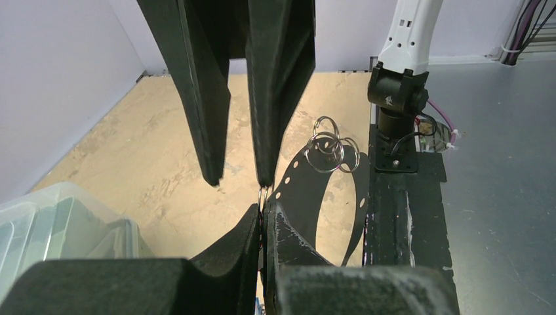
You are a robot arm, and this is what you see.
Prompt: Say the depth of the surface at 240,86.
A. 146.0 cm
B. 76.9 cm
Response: B

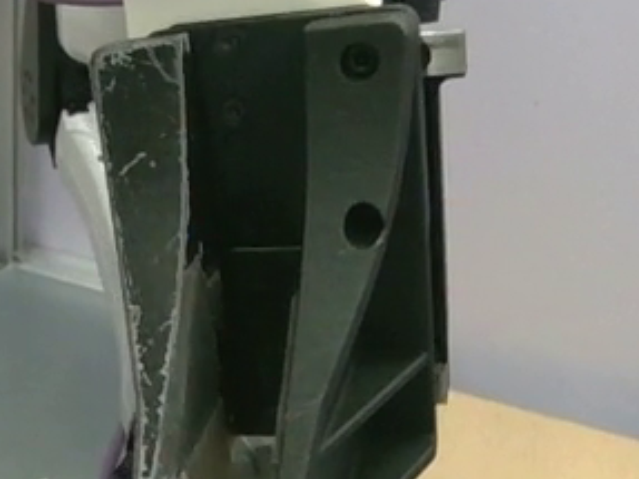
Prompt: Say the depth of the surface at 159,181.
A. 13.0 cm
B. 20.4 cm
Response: B

